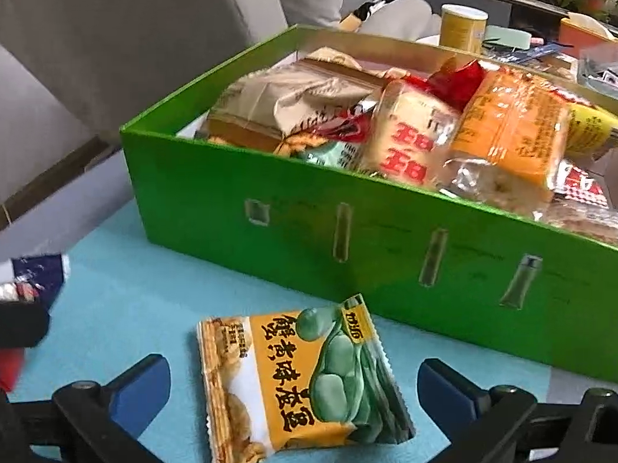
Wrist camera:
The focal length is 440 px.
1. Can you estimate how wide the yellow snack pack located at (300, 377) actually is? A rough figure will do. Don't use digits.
seven centimetres
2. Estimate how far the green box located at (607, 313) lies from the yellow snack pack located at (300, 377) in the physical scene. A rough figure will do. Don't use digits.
twelve centimetres
